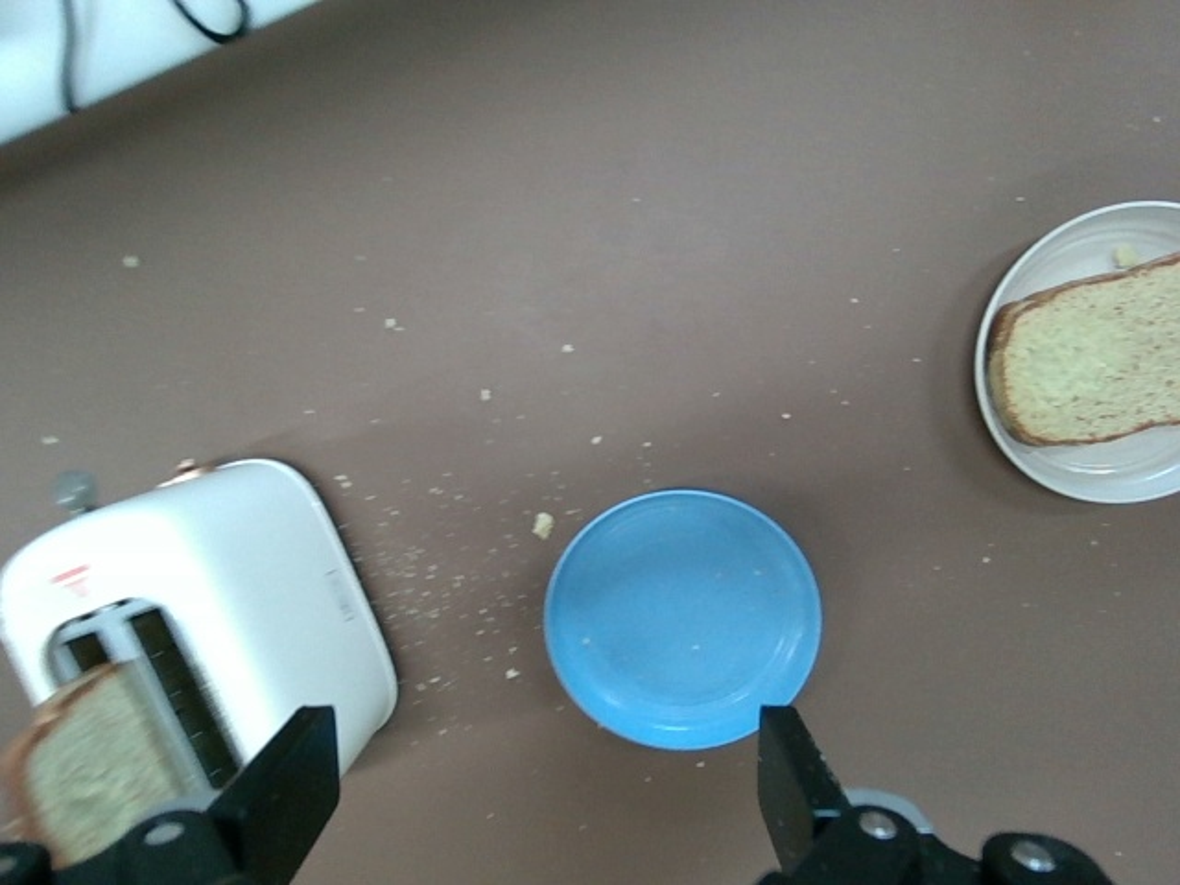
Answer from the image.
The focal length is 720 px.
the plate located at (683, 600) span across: 200 mm
